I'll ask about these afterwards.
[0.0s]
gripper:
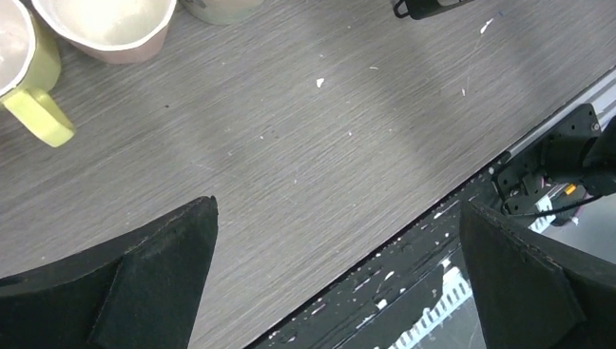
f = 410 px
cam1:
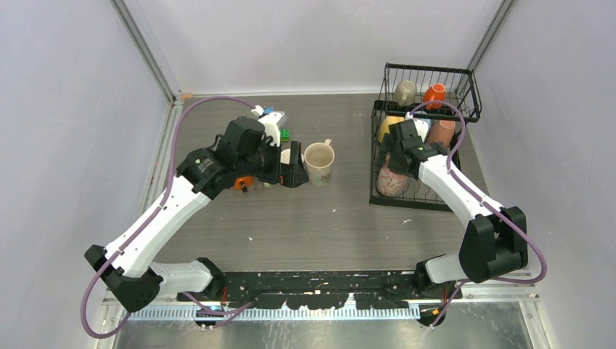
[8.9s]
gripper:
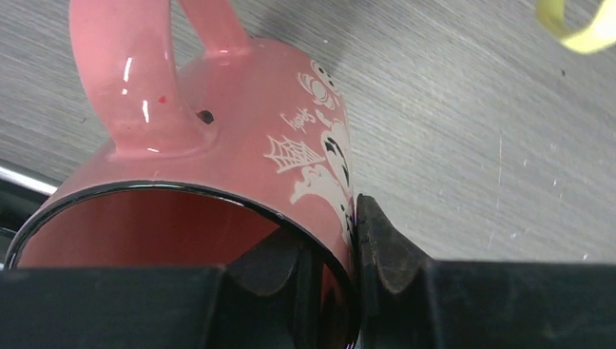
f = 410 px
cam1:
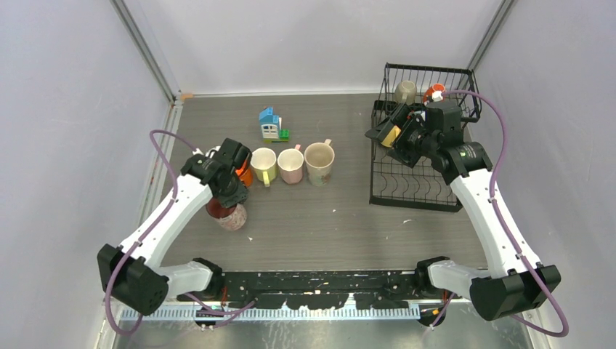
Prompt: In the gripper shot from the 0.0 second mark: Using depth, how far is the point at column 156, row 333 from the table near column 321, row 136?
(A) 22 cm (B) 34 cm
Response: B

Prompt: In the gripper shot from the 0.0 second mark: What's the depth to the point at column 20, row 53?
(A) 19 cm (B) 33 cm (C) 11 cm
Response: B

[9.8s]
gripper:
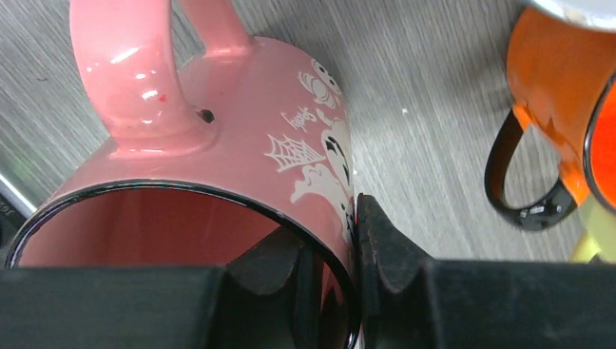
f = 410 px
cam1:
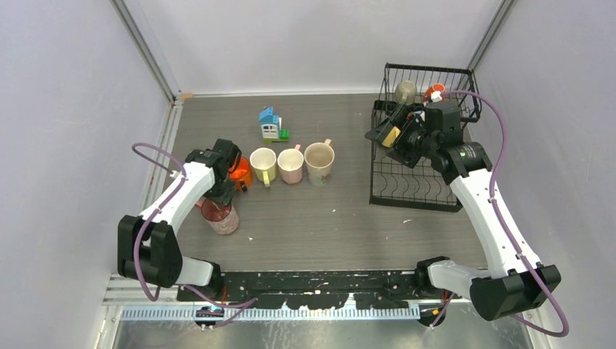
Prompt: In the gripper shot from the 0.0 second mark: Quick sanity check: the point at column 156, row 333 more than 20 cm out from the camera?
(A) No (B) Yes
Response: A

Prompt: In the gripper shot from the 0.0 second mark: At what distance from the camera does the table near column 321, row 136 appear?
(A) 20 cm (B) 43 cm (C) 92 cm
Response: B

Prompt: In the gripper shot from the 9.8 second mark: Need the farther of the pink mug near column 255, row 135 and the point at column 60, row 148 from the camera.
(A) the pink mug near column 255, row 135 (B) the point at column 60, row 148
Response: B

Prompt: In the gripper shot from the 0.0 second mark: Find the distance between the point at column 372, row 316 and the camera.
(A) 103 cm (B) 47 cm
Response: B

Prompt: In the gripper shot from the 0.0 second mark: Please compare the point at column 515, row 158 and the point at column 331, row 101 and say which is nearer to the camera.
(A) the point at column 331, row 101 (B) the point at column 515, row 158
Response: A

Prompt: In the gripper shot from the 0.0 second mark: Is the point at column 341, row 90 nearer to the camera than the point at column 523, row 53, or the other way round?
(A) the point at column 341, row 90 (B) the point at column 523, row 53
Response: A

